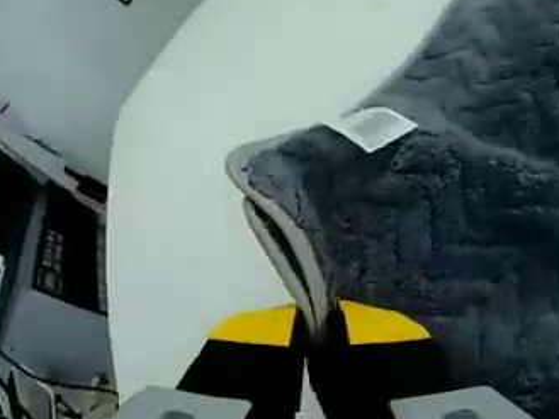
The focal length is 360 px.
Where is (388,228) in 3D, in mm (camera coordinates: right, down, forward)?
(44, 8, 142)

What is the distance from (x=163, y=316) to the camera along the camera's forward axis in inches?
11.88

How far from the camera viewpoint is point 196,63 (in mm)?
534

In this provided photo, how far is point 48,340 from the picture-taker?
5.503 ft

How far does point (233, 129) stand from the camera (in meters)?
0.34

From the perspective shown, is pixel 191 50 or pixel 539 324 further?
pixel 191 50

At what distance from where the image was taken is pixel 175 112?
49.5cm

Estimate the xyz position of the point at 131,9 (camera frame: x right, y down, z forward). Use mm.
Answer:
(-1031, -1278, 1988)

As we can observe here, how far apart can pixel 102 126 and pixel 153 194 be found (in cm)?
216.0

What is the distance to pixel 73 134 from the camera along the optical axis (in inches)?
84.29

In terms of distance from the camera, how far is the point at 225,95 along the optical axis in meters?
0.40

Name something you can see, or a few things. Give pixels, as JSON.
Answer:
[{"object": "white label", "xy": [372, 128]}]

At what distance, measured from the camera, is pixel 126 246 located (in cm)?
42.5

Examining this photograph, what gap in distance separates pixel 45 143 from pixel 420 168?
2.54m

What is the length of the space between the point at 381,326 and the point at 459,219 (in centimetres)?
6.3

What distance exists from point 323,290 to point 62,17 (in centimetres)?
253.1

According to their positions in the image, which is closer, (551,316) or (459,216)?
(551,316)

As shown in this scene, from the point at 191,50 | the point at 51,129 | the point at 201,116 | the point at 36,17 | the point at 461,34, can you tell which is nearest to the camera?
the point at 461,34
